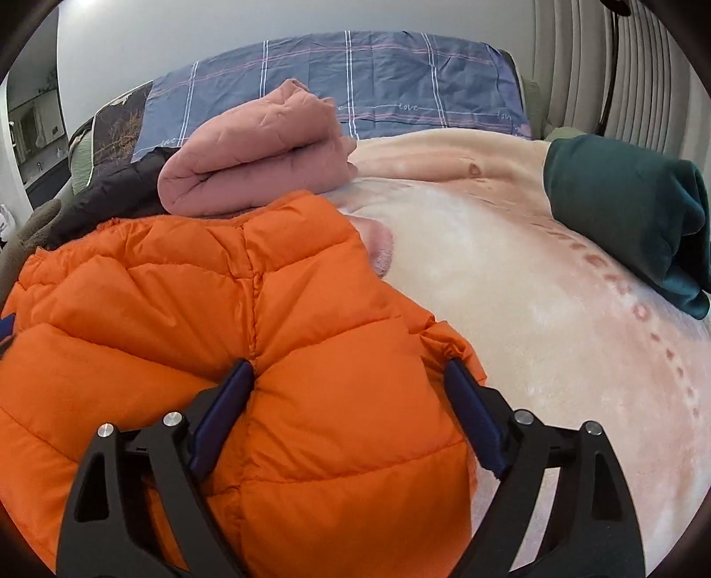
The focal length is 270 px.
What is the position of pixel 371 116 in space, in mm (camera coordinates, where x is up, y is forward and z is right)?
(544, 734, 56)

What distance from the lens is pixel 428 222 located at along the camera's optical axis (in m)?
0.225

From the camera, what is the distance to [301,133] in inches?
9.11

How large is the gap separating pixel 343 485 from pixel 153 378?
0.079 metres

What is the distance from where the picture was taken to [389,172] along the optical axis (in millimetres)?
429

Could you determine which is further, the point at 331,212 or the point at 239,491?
the point at 331,212

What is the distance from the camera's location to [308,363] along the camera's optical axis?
96 mm

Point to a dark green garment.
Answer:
(631, 214)

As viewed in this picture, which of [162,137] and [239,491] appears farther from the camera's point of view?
[162,137]

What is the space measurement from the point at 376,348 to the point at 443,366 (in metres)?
0.034

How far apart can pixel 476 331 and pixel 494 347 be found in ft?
0.048

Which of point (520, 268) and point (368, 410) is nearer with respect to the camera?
point (368, 410)

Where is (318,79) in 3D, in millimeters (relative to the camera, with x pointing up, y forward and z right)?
(702, 712, -117)

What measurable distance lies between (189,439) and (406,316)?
0.314ft

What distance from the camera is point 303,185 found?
25.3 cm

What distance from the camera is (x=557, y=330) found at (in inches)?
5.40

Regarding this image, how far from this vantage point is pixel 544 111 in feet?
2.595

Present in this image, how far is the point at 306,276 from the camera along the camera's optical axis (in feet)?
0.397
